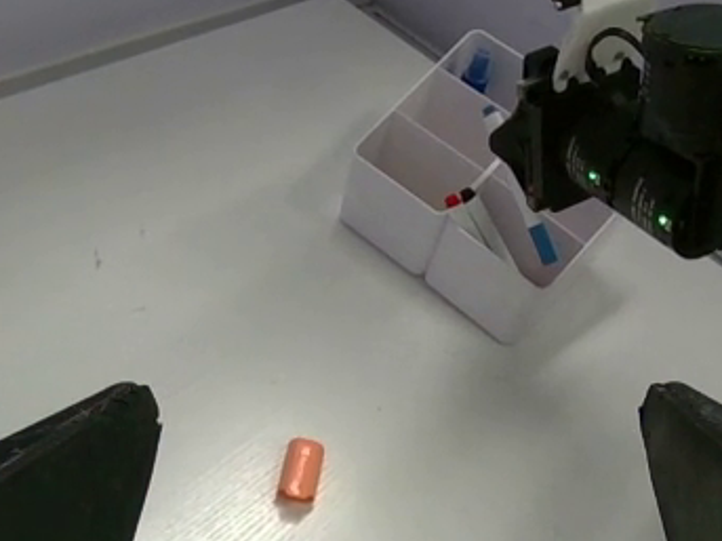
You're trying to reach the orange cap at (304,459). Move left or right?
With the gripper as reference, the orange cap at (304,459) sits to the left.
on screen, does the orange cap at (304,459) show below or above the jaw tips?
The orange cap at (304,459) appears below the jaw tips in the picture.
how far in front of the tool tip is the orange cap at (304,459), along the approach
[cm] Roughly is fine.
The along-axis distance from the fingertips to the orange cap at (304,459) works out to 17 cm.
